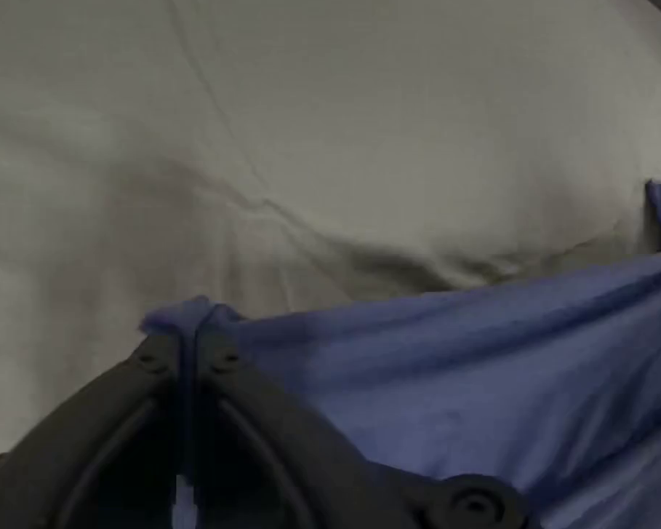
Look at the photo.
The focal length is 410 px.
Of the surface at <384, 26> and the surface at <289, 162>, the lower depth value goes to the surface at <289, 162>.
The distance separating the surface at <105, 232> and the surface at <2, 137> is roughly 9.5 centimetres.
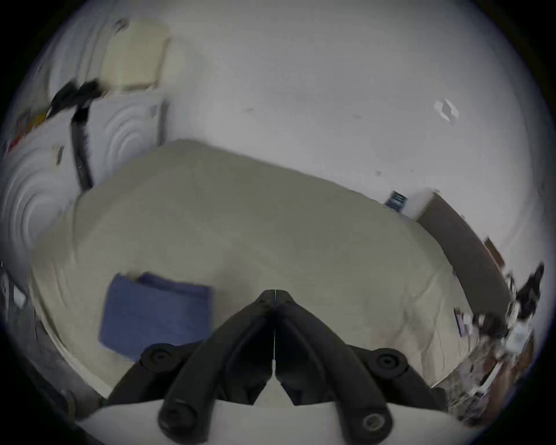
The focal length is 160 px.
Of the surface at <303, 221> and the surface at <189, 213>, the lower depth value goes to the surface at <189, 213>.
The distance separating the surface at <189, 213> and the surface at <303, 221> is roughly 37.1 centimetres.
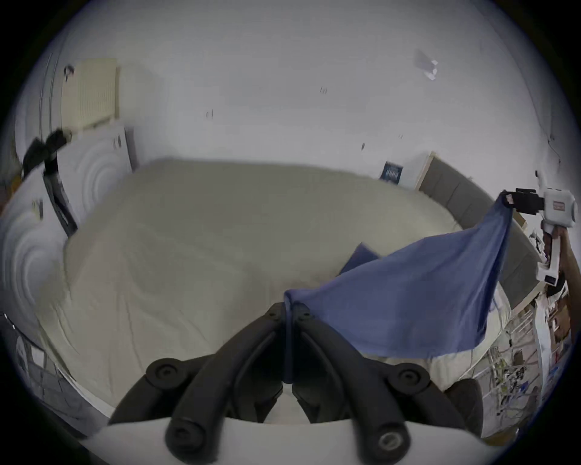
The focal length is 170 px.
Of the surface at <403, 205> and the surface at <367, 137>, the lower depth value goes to the surface at <403, 205>.
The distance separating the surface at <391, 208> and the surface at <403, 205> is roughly 13.4 centimetres.
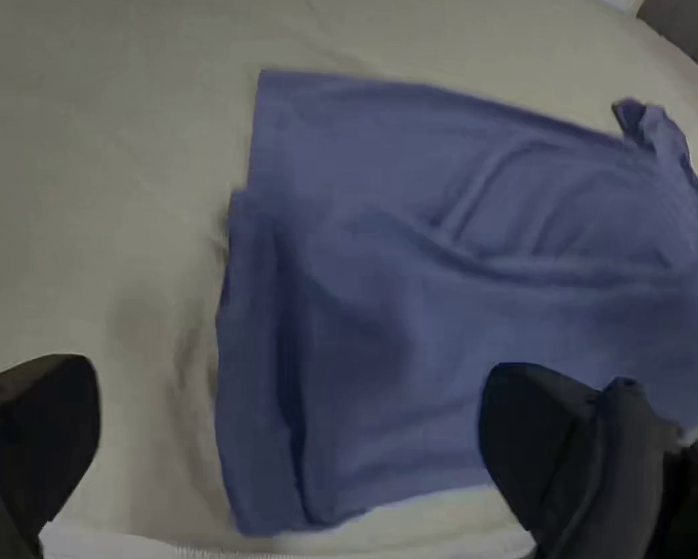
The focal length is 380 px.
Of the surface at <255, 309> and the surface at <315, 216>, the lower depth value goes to the surface at <255, 309>.
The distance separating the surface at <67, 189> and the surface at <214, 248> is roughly 11.2 centimetres.
